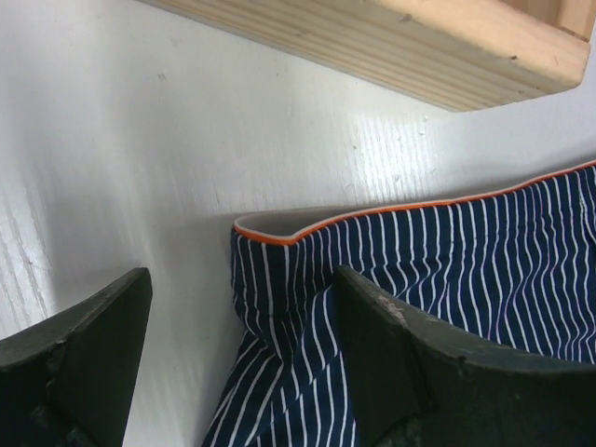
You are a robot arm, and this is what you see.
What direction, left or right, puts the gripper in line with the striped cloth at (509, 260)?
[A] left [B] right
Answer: B
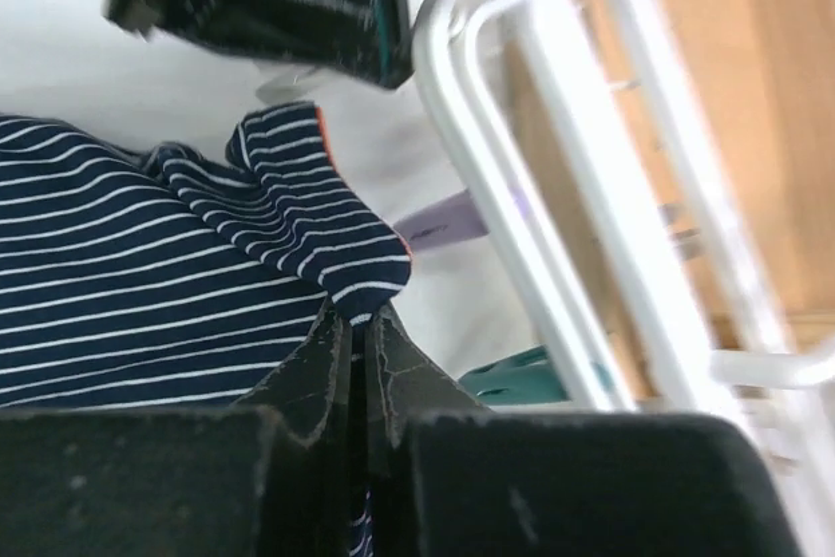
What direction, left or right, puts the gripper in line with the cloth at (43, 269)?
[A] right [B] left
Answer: B
